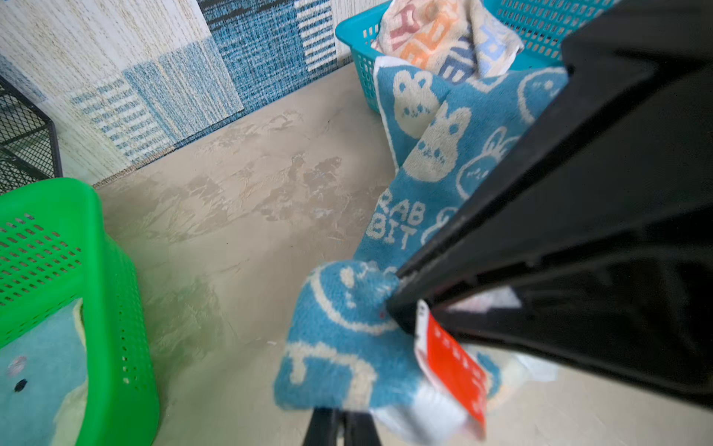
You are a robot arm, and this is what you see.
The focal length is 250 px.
more distant: the spot at pixel (212,391) or the spot at pixel (139,177): The spot at pixel (139,177).
estimated depth of the spot at pixel (243,120): 42 cm.
farther from camera (the spot at pixel (317,151) vs the spot at pixel (61,180)): The spot at pixel (317,151).
the spot at pixel (219,346) depth from viewpoint: 23 cm.
estimated depth of the spot at pixel (142,280): 28 cm.
3D distance between the spot at pixel (139,177) and the spot at pixel (212,391): 31 cm.
